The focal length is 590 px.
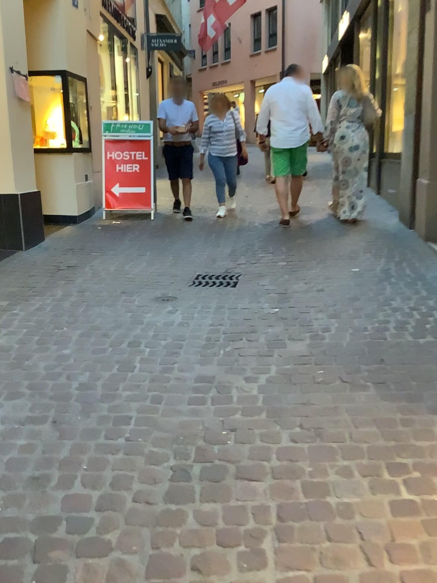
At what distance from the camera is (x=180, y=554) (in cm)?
180

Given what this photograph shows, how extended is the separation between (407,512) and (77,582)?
102 cm

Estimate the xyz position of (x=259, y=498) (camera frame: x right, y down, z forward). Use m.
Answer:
(0.14, 0.69, 2.02)

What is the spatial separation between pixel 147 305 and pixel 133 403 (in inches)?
56.3

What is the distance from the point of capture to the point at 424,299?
3.95 m

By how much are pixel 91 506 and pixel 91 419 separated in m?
0.59

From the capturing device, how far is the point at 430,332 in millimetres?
3373

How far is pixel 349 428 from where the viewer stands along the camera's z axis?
7.96 feet

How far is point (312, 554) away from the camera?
176cm

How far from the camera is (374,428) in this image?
241cm

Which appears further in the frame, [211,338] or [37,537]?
[211,338]

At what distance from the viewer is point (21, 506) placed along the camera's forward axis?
1.99 meters

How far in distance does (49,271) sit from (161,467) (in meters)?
3.05

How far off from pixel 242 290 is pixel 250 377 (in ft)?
4.86

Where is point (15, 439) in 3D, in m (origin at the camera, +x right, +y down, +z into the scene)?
(-0.81, 0.59, 2.39)

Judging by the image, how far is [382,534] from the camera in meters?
1.82

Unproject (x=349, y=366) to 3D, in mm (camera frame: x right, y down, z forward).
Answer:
(651, 374, 2999)

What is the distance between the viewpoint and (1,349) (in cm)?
326

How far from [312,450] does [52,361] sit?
1517 millimetres
